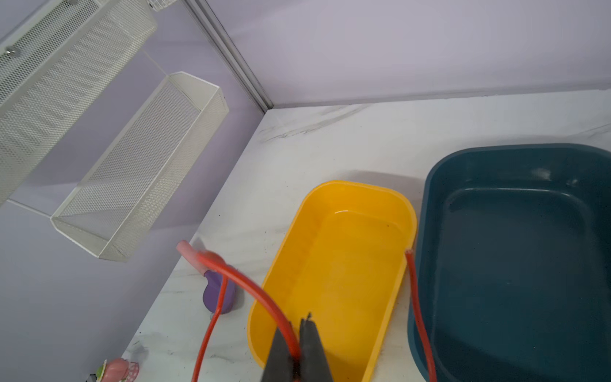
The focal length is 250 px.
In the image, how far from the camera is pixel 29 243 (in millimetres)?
384

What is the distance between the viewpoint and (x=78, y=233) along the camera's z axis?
38.7 cm

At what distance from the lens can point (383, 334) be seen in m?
0.242

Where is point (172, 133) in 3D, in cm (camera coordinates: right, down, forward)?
(-28.0, -11.3, 50.5)

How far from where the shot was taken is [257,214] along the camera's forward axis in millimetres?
499

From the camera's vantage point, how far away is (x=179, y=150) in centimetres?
40.2

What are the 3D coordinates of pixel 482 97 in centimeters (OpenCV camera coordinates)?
(27.7, -13.7, 40.2)

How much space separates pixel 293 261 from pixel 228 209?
24.9 centimetres

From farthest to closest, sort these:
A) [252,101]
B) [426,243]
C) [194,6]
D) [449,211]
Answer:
1. [252,101]
2. [194,6]
3. [449,211]
4. [426,243]

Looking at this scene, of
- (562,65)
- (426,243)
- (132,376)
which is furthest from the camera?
(132,376)

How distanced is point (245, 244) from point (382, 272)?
0.262 m

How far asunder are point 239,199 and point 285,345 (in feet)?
1.624

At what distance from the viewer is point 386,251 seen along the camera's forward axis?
34.3 centimetres

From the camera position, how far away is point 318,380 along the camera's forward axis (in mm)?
65

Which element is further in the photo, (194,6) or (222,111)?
(194,6)

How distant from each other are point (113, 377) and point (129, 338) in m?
0.149

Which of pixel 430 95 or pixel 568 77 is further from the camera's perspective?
pixel 430 95

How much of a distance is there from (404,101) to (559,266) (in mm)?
322

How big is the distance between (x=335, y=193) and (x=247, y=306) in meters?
0.226

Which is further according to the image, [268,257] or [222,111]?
[222,111]

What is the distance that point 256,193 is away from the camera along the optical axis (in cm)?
53.6

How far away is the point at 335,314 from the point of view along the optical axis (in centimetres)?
33.1

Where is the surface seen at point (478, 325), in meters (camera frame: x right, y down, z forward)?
(0.179, 0.131, 0.264)
